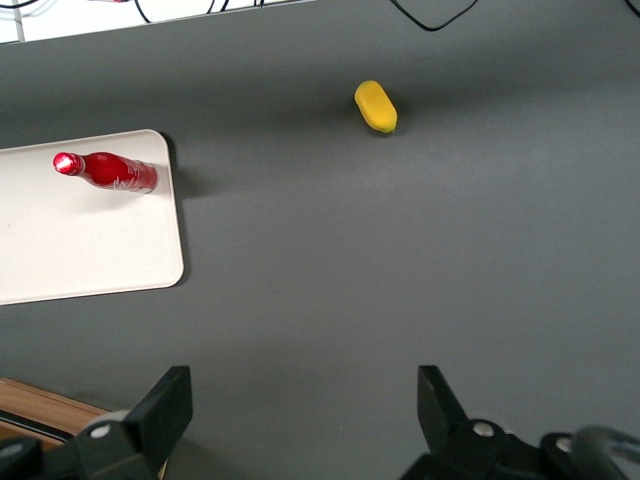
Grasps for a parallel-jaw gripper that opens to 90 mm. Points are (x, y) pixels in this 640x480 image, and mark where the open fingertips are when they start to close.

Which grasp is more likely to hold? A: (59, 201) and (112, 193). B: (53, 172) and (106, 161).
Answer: B

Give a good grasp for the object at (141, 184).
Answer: [[78, 186], [87, 147]]

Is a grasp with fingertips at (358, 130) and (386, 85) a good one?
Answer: Yes

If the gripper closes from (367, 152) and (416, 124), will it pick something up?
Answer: No

